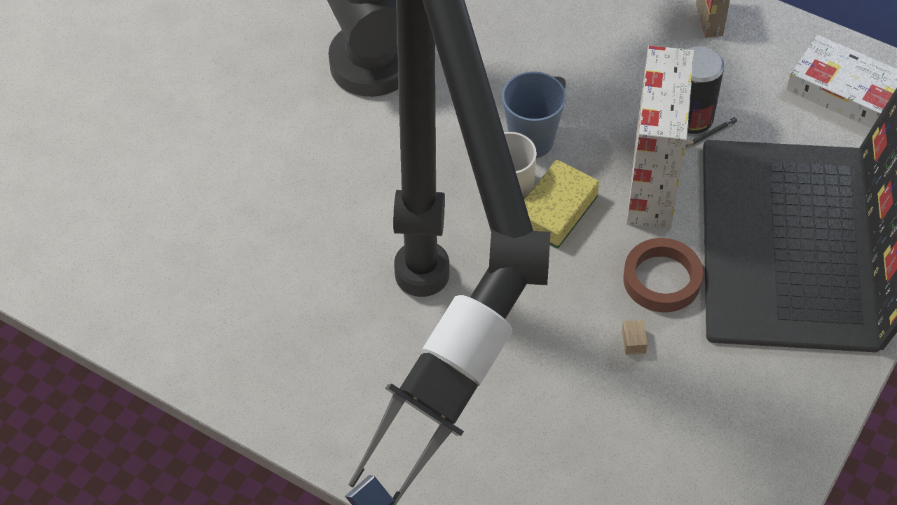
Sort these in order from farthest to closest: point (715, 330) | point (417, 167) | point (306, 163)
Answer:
point (306, 163)
point (715, 330)
point (417, 167)

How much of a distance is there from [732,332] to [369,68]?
660mm

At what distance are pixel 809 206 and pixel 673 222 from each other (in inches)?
7.50

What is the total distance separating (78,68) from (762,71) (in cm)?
102.2

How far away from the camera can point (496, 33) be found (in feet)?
7.848

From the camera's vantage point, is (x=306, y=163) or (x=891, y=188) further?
(x=306, y=163)

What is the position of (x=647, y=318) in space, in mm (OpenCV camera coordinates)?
(265, 88, 2098)

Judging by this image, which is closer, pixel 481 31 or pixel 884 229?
pixel 884 229

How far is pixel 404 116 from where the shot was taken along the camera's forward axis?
1885mm

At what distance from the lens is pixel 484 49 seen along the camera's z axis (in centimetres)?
237.4

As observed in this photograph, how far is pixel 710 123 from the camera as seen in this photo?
227.1 centimetres

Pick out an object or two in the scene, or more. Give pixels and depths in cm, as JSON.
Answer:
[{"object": "cube", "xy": [369, 493], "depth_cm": 157.2}, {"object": "block", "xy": [634, 337], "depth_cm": 205.7}]

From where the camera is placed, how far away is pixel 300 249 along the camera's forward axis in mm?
2170

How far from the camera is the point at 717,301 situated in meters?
2.098

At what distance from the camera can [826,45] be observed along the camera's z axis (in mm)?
2319

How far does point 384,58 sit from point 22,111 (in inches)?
21.22

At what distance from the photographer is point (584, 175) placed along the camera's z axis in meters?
2.190

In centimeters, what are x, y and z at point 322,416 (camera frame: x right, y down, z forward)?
(-16.1, 21.0, 202.1)
